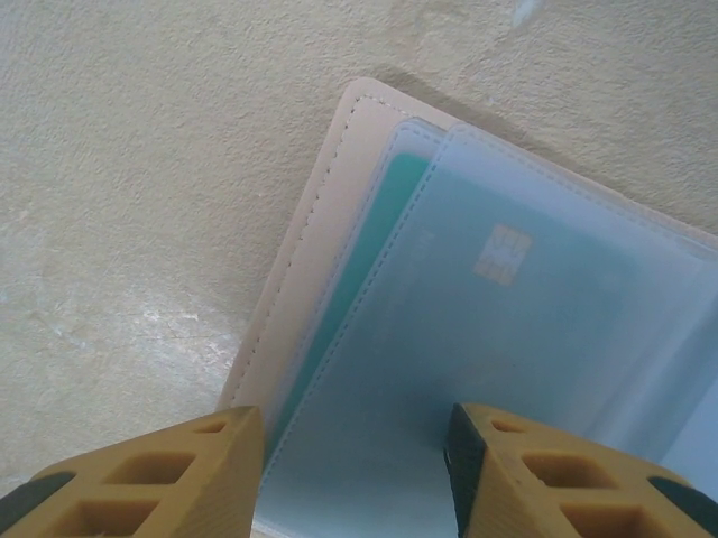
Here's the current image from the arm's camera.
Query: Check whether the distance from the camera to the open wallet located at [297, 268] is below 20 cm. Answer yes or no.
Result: yes
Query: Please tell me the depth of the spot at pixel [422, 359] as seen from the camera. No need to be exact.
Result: roughly 9 cm
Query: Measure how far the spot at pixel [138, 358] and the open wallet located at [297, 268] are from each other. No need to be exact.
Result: roughly 5 cm
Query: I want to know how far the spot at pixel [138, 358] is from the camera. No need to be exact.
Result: roughly 11 cm
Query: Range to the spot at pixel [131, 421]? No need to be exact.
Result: roughly 11 cm
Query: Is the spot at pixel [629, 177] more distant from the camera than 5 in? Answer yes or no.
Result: no
